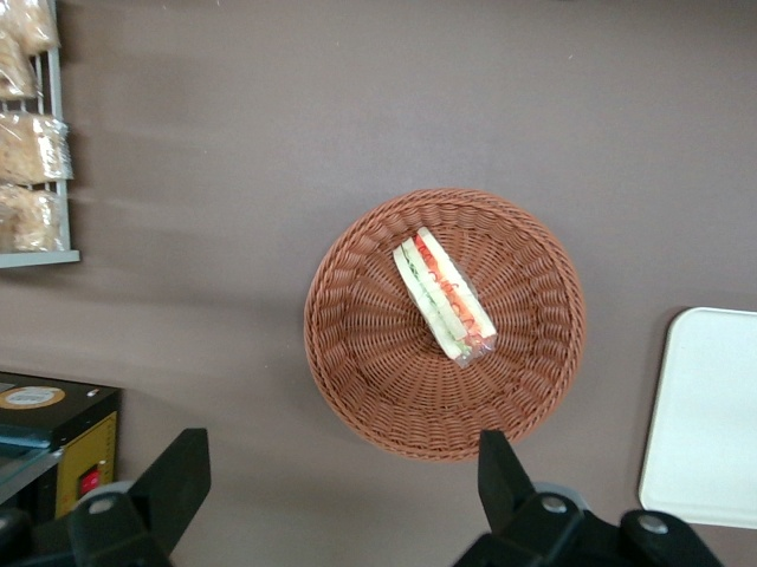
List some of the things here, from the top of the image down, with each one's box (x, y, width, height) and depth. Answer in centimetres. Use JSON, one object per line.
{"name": "gray wire rack", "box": [0, 0, 80, 268], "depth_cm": 49.4}
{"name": "wrapped bread", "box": [0, 112, 72, 73], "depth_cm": 46.9}
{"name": "wrapped bread", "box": [0, 185, 62, 67], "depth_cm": 47.8}
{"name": "brown wicker basket", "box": [305, 189, 279, 272], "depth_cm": 52.8}
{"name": "wrapped bread", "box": [0, 204, 18, 50], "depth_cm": 47.5}
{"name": "wrapped sandwich", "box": [394, 227, 103, 140], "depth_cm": 43.2}
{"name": "white plastic tray", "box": [640, 307, 117, 221], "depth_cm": 55.4}
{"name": "black and yellow box", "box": [0, 372, 121, 151], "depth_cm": 44.0}

